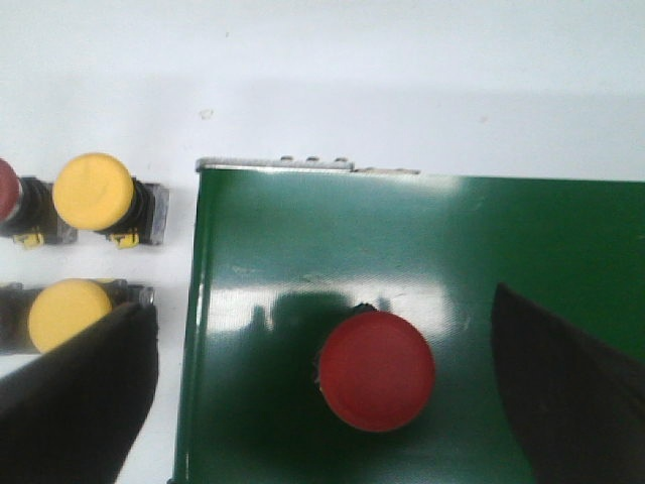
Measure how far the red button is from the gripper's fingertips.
0.038 m
